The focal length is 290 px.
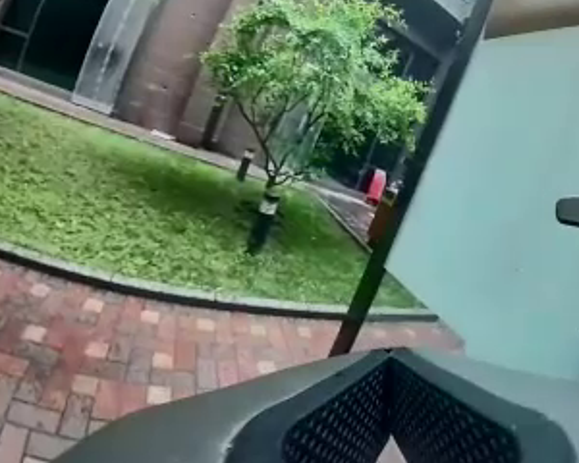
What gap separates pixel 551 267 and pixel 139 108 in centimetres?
660.9

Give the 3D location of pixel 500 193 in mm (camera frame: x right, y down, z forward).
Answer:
(450, -73, 512)

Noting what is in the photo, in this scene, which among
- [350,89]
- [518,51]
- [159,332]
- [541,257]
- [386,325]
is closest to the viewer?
[541,257]

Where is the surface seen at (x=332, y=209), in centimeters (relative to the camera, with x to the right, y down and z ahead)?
(72.2, -37.0, 491.3)

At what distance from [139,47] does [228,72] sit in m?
3.964

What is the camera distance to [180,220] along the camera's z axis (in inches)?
100.72

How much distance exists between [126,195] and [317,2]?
2711mm

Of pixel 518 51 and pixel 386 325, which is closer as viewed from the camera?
pixel 518 51

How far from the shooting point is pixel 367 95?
8.667 feet

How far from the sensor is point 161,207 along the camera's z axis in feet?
8.738

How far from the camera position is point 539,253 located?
1.338ft

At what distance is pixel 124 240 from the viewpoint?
6.504 feet

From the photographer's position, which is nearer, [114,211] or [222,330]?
[222,330]

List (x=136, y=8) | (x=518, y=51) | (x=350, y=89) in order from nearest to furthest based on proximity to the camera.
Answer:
(x=518, y=51) < (x=350, y=89) < (x=136, y=8)

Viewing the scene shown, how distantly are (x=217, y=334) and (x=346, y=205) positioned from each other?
14.571ft

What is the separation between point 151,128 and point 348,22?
460.4 cm

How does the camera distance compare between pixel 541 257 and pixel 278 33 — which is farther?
pixel 278 33

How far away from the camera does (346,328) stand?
1001 mm

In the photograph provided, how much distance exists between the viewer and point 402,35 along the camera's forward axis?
549.3cm

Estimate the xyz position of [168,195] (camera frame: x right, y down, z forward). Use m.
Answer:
(-1.216, -0.333, 2.970)

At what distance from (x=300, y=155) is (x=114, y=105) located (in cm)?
451.3

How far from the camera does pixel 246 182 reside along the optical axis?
454.6 centimetres

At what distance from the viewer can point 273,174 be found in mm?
3334
